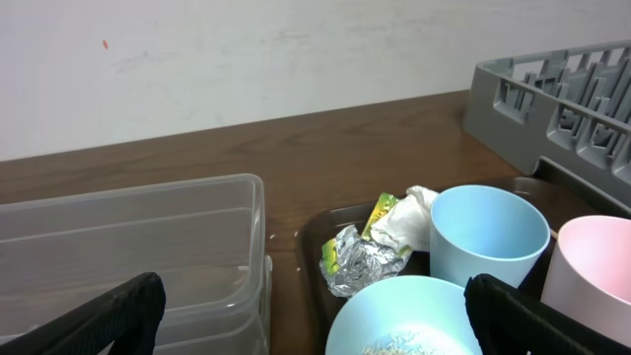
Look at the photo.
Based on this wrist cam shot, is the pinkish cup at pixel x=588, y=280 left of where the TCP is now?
nope
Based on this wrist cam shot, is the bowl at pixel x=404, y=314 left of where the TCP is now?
nope
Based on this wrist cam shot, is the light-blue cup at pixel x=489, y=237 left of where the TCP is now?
nope
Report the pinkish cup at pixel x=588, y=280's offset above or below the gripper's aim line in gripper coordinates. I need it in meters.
down: 0.056
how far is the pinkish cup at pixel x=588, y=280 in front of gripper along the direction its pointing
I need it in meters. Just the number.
0.062
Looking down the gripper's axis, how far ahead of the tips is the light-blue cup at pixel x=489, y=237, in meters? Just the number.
0.138
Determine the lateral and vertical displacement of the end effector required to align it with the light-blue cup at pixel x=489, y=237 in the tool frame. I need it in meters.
right: 0.138, down: 0.083
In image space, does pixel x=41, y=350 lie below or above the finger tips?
below
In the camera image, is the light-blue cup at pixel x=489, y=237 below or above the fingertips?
above
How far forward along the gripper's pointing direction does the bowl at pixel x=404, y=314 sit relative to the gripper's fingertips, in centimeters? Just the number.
9.0
